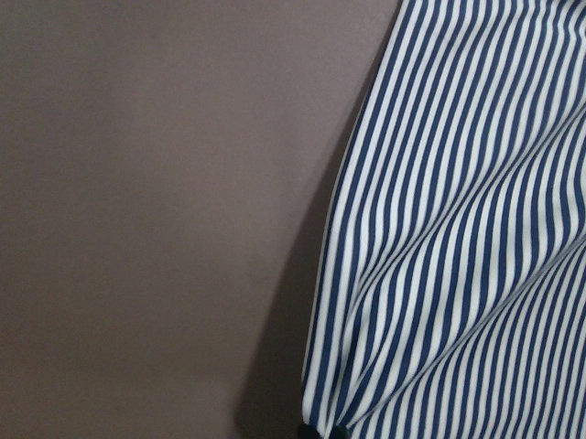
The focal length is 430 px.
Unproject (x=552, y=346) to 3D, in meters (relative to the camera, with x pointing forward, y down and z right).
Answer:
(0.225, 0.066, 0.137)

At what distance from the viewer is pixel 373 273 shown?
0.642ft

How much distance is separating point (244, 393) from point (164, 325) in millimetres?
49

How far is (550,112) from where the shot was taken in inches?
8.81

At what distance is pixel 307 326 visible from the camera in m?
0.205

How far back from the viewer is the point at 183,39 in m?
0.203

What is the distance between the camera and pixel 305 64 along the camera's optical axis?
0.210 meters

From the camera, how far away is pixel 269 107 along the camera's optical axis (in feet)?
0.679

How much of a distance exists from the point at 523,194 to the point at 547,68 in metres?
0.070

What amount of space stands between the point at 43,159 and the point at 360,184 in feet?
0.478

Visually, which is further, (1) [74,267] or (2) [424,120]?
(2) [424,120]

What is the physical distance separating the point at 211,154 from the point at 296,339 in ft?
0.319

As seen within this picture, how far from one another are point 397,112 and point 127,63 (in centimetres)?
13.2

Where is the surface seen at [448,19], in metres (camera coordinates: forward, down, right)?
(0.220, -0.105, 0.080)

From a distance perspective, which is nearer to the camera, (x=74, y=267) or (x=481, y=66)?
(x=74, y=267)

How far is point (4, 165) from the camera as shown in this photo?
19.0 cm

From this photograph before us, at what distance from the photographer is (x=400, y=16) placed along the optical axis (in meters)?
0.218

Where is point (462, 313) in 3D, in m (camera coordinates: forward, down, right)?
(0.207, 0.044, 0.082)

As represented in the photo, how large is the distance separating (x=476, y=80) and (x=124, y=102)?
17.6 centimetres

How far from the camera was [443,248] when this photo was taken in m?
0.208
